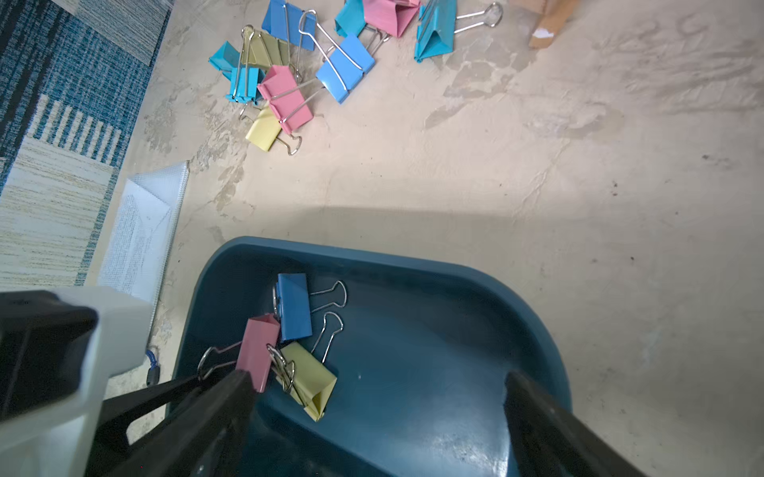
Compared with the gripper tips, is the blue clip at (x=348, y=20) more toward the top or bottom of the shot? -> top
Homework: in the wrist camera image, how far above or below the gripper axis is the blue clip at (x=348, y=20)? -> 149 millimetres up
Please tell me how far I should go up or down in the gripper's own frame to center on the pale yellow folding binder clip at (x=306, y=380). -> 96 millimetres down
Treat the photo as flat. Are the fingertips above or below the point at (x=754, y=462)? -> above
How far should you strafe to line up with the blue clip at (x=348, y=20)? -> 32 millimetres to the left
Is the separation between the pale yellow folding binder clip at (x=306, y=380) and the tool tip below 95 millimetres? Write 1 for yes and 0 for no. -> 0
